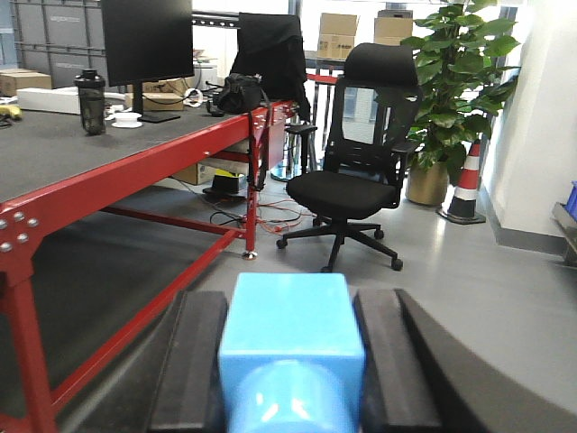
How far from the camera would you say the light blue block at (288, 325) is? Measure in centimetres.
9.1
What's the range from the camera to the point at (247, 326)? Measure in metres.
0.091
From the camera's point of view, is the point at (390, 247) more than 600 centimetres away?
no
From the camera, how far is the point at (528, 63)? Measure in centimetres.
250.4
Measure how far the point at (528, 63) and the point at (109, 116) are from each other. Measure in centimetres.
220.9
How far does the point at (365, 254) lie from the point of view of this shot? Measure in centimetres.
238.7
